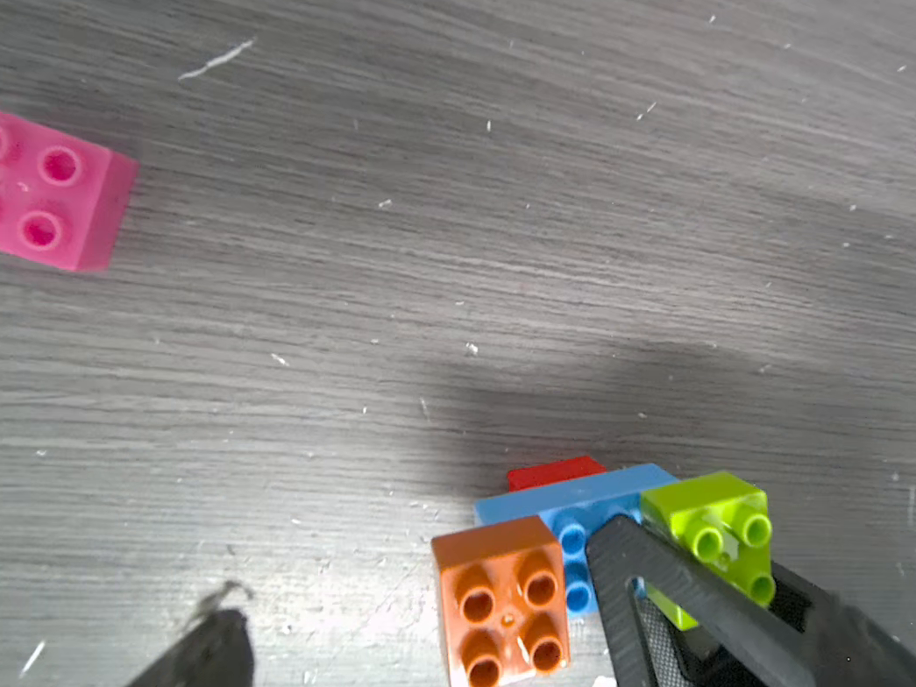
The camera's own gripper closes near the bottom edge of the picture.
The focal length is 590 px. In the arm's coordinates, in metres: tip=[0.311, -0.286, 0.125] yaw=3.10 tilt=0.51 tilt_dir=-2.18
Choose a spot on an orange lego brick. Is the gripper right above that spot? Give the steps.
Orange lego brick: pixel (499, 563)
Spot straight below the gripper: (430, 456)
Gap right in the image ≈ 0.012 m
Gap up in the image ≈ -0.015 m
Image right, in the arm's axes = (cos(yaw), sin(yaw)) = (cos(3.10), sin(3.10)) = (-0.999, 0.042)
Image up, in the arm's axes = (-sin(yaw), cos(yaw)) = (-0.042, -0.999)
Move = gap right × image right + gap up × image up = 0.012 × (-0.999, 0.042) + (-0.015) × (-0.042, -0.999) = (-0.011, 0.015) m
Goal = tip + move = (0.311, -0.286) + (-0.011, 0.015) = (0.300, -0.271) m
Distance to move = √((-0.011)² + 0.015²) = 0.019 m
Lined up (within 0.02 m)? 0.019 < 0.02, so yes
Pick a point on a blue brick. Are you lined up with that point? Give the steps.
Blue brick: pixel (580, 504)
Spot straight below the gripper: (430, 456)
Gap right in the image ≈ 0.040 m
Gap up in the image ≈ -0.007 m
Image right, in the arm's axes = (cos(yaw), sin(yaw)) = (cos(3.10), sin(3.10)) = (-0.999, 0.042)
Image up, in the arm's axes = (-sin(yaw), cos(yaw)) = (-0.042, -0.999)
Move = gap right × image right + gap up × image up = 0.040 × (-0.999, 0.042) + (-0.007) × (-0.042, -0.999) = (-0.040, 0.009) m
Goal = tip + move = (0.311, -0.286) + (-0.040, 0.009) = (0.271, -0.277) m
Distance to move = √((-0.040)² + 0.009²) = 0.041 m
Lined up (within 0.02 m)? 0.041 ≥ 0.02, so no
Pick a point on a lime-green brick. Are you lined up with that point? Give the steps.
Lime-green brick: pixel (709, 512)
Spot straight below the gripper: (430, 456)
Gap right in the image ≈ 0.071 m
Gap up in the image ≈ -0.006 m
Image right, in the arm's axes = (cos(yaw), sin(yaw)) = (cos(3.10), sin(3.10)) = (-0.999, 0.042)
Image up, in the arm's axes = (-sin(yaw), cos(yaw)) = (-0.042, -0.999)
Move = gap right × image right + gap up × image up = 0.071 × (-0.999, 0.042) + (-0.006) × (-0.042, -0.999) = (-0.071, 0.009) m
Goal = tip + move = (0.311, -0.286) + (-0.071, 0.009) = (0.240, -0.277) m
Distance to move = √((-0.071)² + 0.009²) = 0.072 m
Lined up (within 0.02 m)? 0.072 ≥ 0.02, so no
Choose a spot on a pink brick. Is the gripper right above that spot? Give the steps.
Pink brick: pixel (37, 187)
Spot straight below the gripper: (430, 456)
Gap right in the image ≈ -0.102 m
Gap up in the image ≈ 0.078 m
Image right, in the arm's axes = (cos(yaw), sin(yaw)) = (cos(3.10), sin(3.10)) = (-0.999, 0.042)
Image up, in the arm's axes = (-sin(yaw), cos(yaw)) = (-0.042, -0.999)
Move = gap right × image right + gap up × image up = -0.102 × (-0.999, 0.042) + 0.078 × (-0.042, -0.999) = (0.099, -0.082) m
Goal = tip + move = (0.311, -0.286) + (0.099, -0.082) = (0.410, -0.368) m
Distance to move = √(0.099² + (-0.082)²) = 0.129 m
Lined up (within 0.02 m)? 0.129 ≥ 0.02, so no
